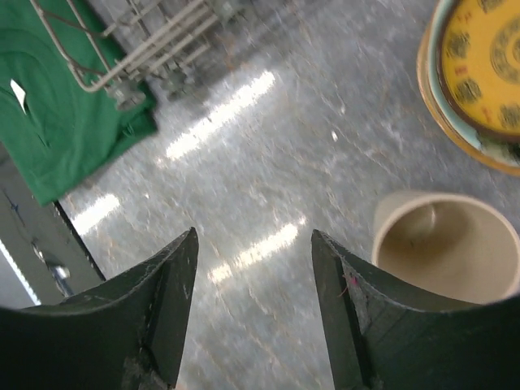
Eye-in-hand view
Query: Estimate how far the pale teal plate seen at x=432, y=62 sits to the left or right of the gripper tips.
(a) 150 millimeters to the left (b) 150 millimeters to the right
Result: b
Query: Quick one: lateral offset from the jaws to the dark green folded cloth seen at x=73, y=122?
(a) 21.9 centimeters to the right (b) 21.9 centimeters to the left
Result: b
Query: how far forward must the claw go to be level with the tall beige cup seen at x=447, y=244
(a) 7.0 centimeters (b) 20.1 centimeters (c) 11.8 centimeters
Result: a
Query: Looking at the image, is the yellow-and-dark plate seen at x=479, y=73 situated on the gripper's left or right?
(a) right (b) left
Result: a
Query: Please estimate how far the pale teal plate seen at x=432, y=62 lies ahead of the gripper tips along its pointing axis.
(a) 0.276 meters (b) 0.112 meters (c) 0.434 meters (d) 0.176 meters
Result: d
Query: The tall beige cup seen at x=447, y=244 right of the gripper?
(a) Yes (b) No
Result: a
